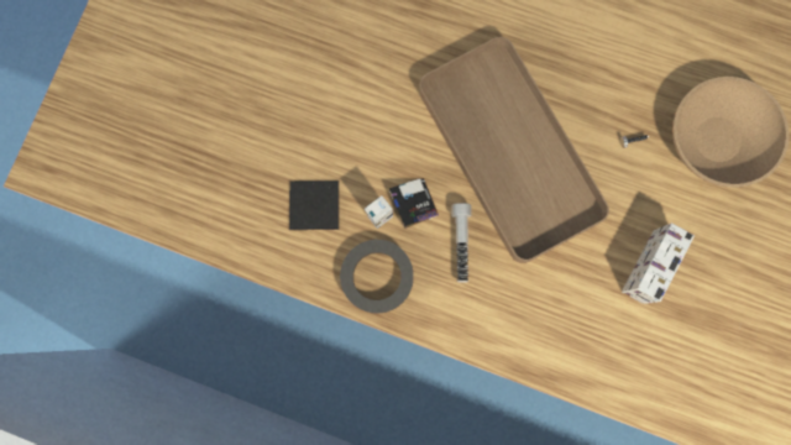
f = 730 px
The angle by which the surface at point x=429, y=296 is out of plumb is 90 degrees.
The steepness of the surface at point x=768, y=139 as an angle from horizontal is 43 degrees.
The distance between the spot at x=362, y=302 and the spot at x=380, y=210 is 0.15 m.
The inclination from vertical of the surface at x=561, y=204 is 90 degrees.
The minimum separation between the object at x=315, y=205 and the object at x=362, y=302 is 0.04 m.
